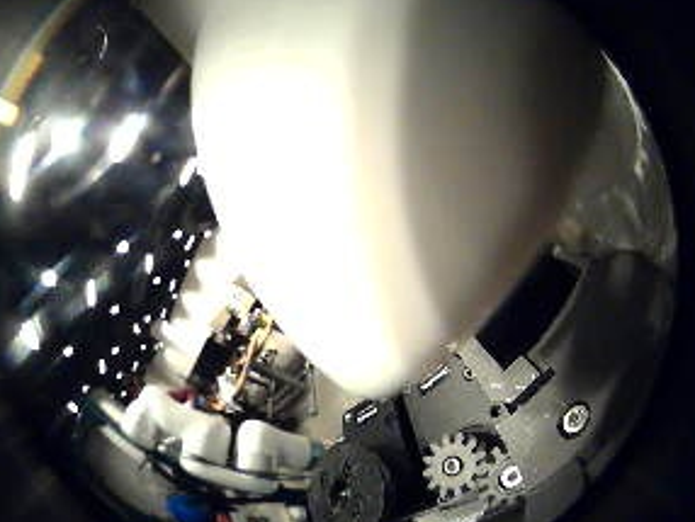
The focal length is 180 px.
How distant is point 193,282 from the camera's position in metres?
4.34

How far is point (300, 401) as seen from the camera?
1.89 m

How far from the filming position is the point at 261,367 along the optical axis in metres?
1.63

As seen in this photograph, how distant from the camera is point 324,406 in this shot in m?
1.59

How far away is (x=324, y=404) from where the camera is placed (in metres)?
1.62

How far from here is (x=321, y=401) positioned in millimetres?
1661
